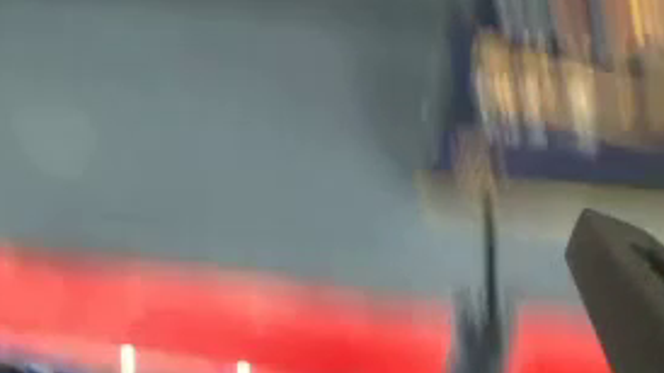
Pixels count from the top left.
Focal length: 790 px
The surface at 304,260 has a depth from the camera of 27.5 centimetres.
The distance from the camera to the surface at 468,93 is 25.3 centimetres.
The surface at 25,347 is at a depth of 28.9 centimetres.
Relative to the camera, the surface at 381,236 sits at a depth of 28.4 centimetres.
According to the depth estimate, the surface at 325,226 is 28.5 centimetres from the camera.
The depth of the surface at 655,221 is 28.6 centimetres.
